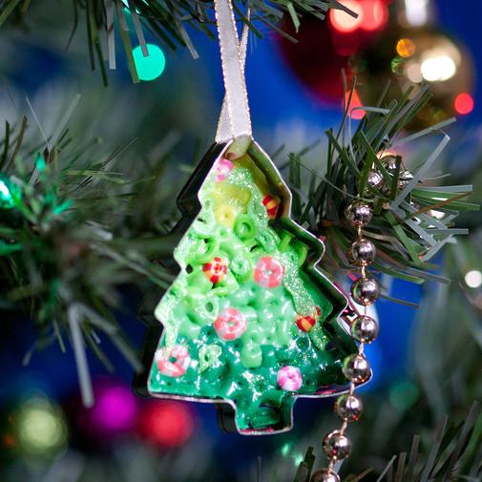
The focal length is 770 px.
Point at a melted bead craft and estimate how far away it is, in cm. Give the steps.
Location: (246, 302)
Opposite edges: (232, 141), (258, 430)
Size in the image = √((258 − 232)² + (430 − 141)²) = 290 px
Real size ≈ 8.9 cm
Distance = focal length × real size / size in the image = 770 × 8.9 / 290 = 23.6 cm
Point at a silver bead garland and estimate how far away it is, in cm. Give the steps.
Location: (360, 334)
Opposite edges: (334, 480), (386, 159)
Size in the image = √((386 − 334)² + (480 − 159)²) = 325 px
Real size ≈ 9.9 cm
Distance = focal length × real size / size in the image = 770 × 9.9 / 325 = 23.5 cm
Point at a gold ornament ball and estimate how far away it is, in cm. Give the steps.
Location: (415, 71)
Opposite edges: (350, 59), (472, 81)
Size in the image = √((472 − 350)² + (81 − 59)²) = 124 px
Real size ≈ 5.4 cm
Distance = focal length × real size / size in the image = 770 × 5.4 / 124 = 33.5 cm
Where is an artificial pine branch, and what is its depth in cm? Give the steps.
Location: (392, 204)
Opposite edges: (346, 107), (425, 281)
Size in the image = √((425 − 346)² + (281 − 107)²) = 191 px
Real size ≈ 6.1 cm
Distance = focal length × real size / size in the image = 770 × 6.1 / 191 = 24.6 cm
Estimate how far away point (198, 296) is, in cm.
22.6
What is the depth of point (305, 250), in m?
0.242
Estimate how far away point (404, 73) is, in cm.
32.8
